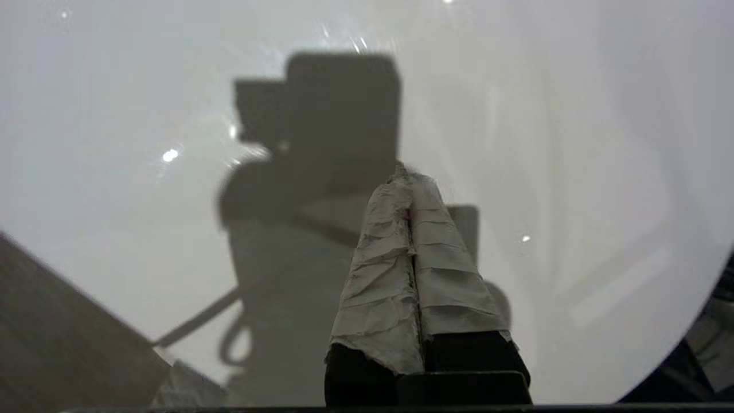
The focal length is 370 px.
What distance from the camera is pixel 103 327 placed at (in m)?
0.570

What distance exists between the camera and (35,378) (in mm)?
441

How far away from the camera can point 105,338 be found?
1.848 feet

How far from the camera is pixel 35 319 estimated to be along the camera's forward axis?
1.567 feet

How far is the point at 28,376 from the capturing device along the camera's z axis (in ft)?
1.429

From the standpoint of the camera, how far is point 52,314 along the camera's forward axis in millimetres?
504

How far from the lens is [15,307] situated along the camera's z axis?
464 millimetres
